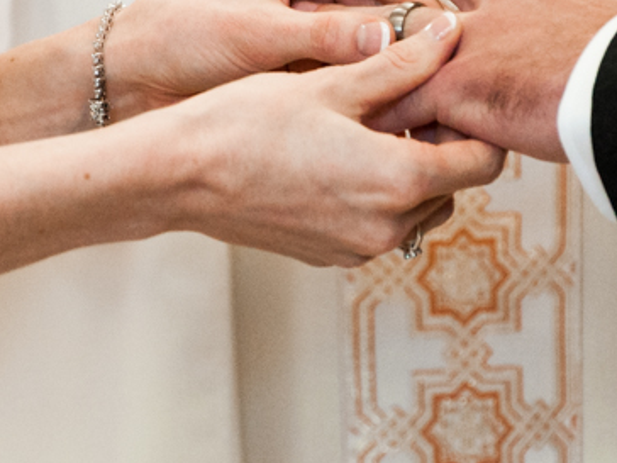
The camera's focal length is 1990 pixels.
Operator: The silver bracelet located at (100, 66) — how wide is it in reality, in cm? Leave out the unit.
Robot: 0.6
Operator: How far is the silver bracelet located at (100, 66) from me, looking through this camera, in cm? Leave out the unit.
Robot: 81.8
